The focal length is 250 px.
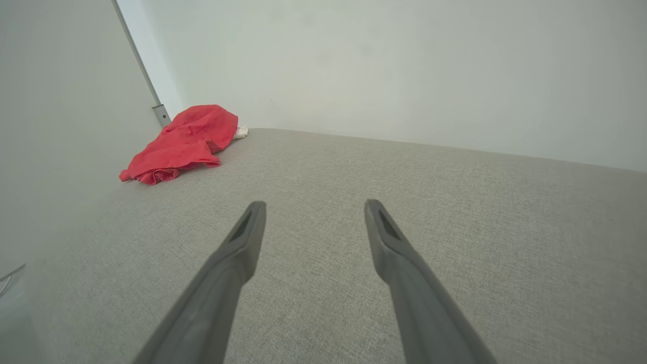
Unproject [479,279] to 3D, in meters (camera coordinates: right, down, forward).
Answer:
(0.107, 0.055, 0.170)

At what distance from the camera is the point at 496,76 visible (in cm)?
42.4

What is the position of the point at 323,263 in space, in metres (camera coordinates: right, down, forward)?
(-0.002, 0.052, 0.207)

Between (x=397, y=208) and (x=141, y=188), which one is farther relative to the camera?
(x=141, y=188)

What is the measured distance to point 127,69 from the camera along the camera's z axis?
851 mm

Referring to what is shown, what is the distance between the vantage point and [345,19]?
51.3 centimetres

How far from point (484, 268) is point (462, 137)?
0.41m

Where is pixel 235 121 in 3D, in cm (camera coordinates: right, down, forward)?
(-19.2, -17.2, 52.5)

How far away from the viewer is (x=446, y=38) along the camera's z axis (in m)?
0.44

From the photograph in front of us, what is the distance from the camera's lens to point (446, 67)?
460 mm

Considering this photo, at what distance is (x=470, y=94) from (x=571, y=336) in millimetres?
449

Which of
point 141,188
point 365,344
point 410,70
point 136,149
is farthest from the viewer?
point 136,149

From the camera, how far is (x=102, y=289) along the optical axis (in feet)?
0.79

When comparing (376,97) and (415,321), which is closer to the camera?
(415,321)

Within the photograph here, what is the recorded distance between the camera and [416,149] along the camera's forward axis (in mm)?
350

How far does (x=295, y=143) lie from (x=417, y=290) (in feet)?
1.32

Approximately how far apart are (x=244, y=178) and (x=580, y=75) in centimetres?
53.7

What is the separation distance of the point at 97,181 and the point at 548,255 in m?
1.17

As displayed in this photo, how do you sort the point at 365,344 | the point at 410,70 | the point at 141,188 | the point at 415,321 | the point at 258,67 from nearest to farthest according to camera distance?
1. the point at 415,321
2. the point at 365,344
3. the point at 141,188
4. the point at 410,70
5. the point at 258,67

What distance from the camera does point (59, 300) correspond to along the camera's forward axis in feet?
0.79

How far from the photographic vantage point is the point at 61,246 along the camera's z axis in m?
0.32

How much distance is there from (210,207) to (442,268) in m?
0.27

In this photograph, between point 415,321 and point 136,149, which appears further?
point 136,149
